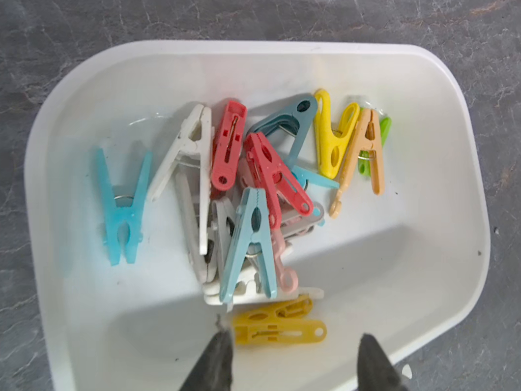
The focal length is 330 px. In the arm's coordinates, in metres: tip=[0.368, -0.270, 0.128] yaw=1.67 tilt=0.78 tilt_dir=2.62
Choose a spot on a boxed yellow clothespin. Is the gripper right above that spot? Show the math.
Boxed yellow clothespin: pixel (277, 327)
Going straight down, the gripper lands at: (200, 282)
Offset right in the picture ≈ 0.044 m
Offset up in the picture ≈ -0.026 m
Picture right, in the arm's axes = (cos(yaw), sin(yaw)) = (cos(1.67), sin(1.67)) = (-0.099, 0.995)
Picture up, in the arm's axes = (-sin(yaw), cos(yaw)) = (-0.995, -0.099)
Move = offset right × picture right + offset up × picture up = 0.044 × (-0.099, 0.995) + (-0.026) × (-0.995, -0.099) = (0.022, 0.046) m
Target = tip + move = (0.368, -0.270) + (0.022, 0.046) = (0.390, -0.224) m
Length of the move = √(0.022² + 0.046²) = 0.051 m
Lined up (within 0.02 m)? 0.051 ≥ 0.02, so no
